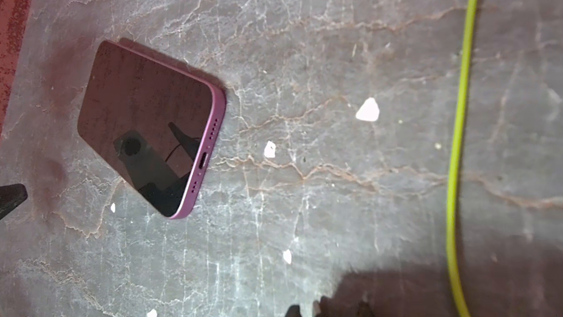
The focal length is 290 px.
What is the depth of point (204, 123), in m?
0.144
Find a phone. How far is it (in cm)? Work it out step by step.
Location: (153, 112)
Edge pixels: (124, 179), (170, 66)
Size in pixels = sqrt((170 - 124)^2 + (179 - 66)^2) = 122 px
Actual size ≈ 7.1 cm
Depth = focal length * actual size / size in pixels = 290 * 7.1 / 122 = 16.9 cm
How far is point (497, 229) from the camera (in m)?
0.081
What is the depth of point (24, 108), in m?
0.334
